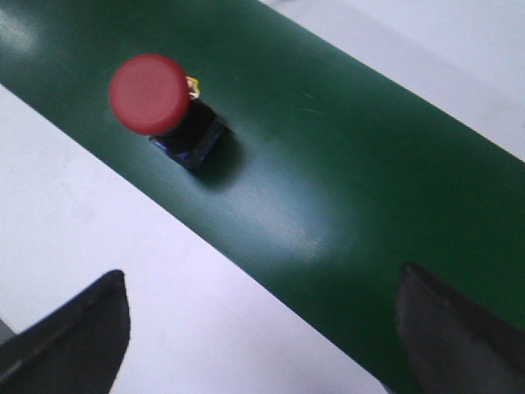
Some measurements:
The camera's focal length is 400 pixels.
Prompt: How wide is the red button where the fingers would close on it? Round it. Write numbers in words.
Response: one inch

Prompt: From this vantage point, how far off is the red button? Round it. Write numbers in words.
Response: six inches

